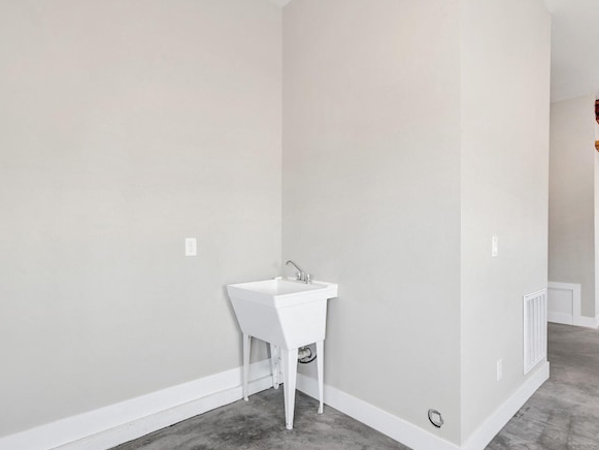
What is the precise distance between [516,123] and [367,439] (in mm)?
2170

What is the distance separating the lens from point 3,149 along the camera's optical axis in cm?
166

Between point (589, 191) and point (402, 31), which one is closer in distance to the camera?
point (402, 31)

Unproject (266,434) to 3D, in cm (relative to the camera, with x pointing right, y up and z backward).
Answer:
(-20, -124, -204)

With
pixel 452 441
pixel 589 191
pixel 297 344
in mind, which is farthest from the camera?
pixel 589 191

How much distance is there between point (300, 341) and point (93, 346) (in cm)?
118

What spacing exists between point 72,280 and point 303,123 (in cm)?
183

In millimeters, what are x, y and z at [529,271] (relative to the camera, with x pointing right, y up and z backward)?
(1654, -339, -2541)

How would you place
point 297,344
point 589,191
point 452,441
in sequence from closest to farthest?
point 452,441, point 297,344, point 589,191

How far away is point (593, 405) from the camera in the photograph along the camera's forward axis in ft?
7.90

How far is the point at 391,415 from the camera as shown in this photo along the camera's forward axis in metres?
2.01

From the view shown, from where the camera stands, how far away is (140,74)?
2111 millimetres

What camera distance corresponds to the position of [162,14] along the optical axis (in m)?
2.20

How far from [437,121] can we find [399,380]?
1.45m

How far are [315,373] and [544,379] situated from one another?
6.11 ft

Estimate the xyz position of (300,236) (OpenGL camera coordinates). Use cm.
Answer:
(1, -9, -266)

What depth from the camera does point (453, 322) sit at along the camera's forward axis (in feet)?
5.78

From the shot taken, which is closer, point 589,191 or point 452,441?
point 452,441

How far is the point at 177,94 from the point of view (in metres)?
2.26

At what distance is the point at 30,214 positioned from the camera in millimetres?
1723

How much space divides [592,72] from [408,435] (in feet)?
14.1

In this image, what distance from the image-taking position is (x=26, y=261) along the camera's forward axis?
5.61 ft

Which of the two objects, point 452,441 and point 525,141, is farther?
point 525,141
